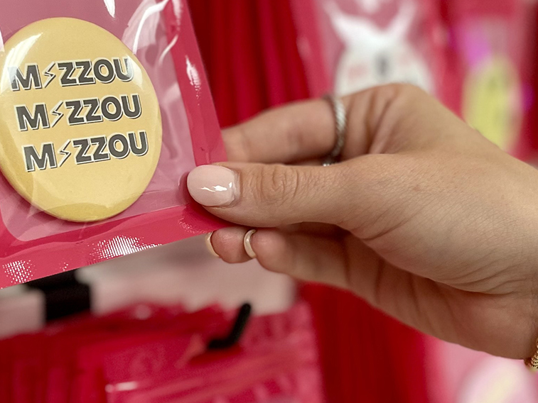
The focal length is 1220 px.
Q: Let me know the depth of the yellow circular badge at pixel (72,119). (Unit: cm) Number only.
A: 32.2
